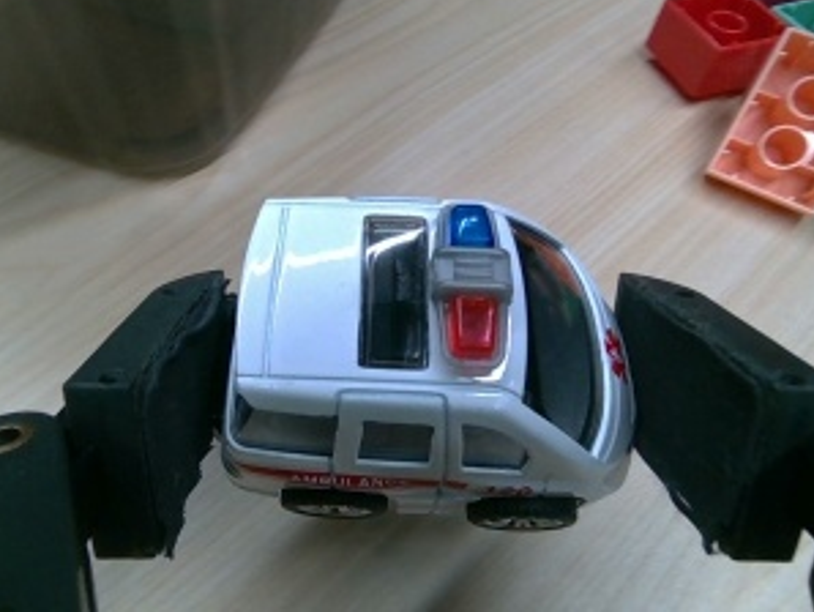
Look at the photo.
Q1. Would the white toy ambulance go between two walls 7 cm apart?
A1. Yep

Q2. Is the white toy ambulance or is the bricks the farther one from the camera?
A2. The bricks

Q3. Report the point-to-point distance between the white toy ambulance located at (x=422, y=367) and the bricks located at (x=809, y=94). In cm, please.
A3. 17.6 cm

